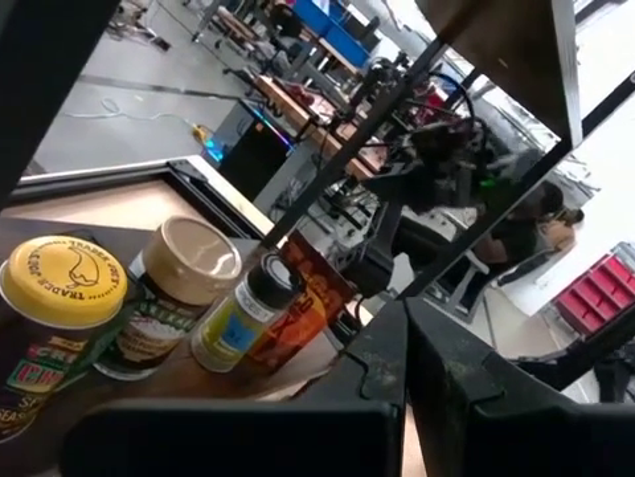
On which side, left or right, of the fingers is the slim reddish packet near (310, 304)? Left.
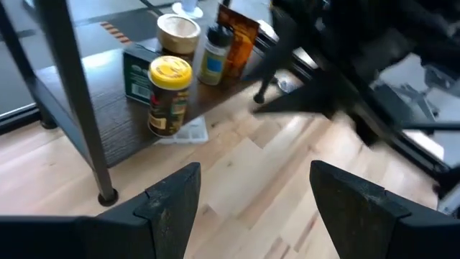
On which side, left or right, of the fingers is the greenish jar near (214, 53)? Left.
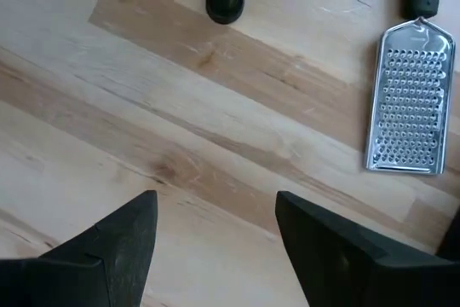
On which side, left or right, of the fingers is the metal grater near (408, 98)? Right.
